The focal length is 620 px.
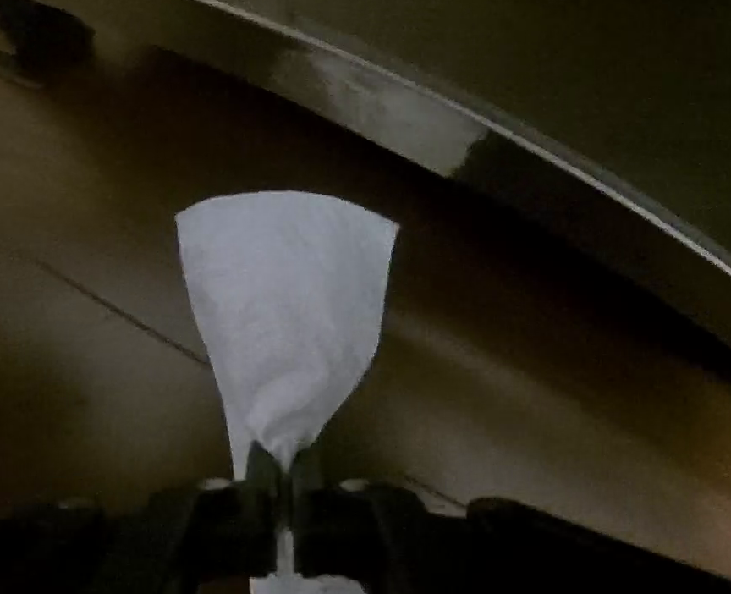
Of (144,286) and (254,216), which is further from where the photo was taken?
(144,286)

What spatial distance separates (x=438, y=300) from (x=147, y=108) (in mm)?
138

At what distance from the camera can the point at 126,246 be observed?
225 mm

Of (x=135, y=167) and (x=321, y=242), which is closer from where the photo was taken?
(x=321, y=242)

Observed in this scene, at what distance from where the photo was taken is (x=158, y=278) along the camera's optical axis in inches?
8.80

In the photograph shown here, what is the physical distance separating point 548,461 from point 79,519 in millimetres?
195

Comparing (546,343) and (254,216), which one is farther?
(546,343)

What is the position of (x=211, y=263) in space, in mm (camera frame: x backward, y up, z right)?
(-146, 8, -36)

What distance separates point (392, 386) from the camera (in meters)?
0.233

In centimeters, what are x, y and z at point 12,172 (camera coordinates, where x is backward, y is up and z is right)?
(-22.8, 5.3, -14.4)

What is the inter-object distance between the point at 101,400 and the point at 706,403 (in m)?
0.246

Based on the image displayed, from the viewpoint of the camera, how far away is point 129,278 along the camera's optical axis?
0.223 meters

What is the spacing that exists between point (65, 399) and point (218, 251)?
0.114 m

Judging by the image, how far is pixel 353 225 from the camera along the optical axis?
15.0 cm

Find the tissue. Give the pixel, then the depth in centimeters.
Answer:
[287, 291], 14.3 centimeters

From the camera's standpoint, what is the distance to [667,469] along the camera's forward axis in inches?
9.38

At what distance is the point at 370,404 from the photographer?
0.230 meters

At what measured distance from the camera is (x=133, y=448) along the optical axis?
0.700ft
